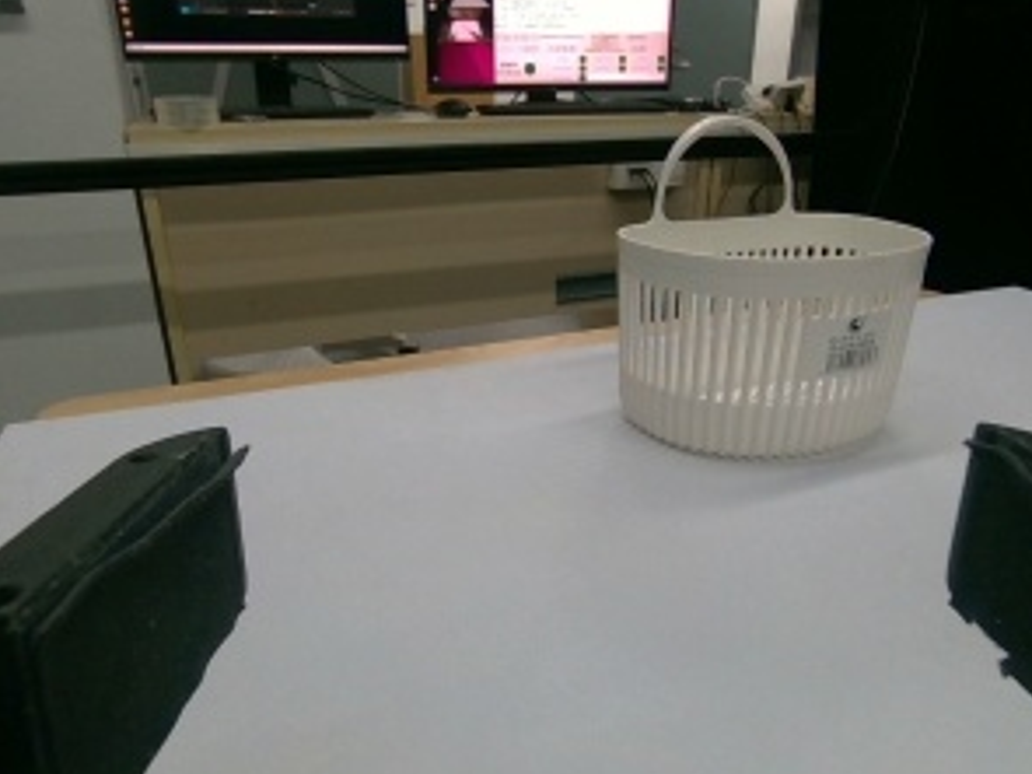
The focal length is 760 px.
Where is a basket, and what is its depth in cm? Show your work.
Position in the image: (764, 299)
Edge pixels: (620, 259), (909, 331)
Size in pixels = √((909 - 620)² + (331 - 259)²) = 298 px
Real size ≈ 14.6 cm
Distance = focal length × real size / size in pixels = 760 × 14.6 / 298 = 37.2 cm
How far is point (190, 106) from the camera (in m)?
1.289
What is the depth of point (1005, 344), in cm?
54.1
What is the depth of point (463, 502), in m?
0.345
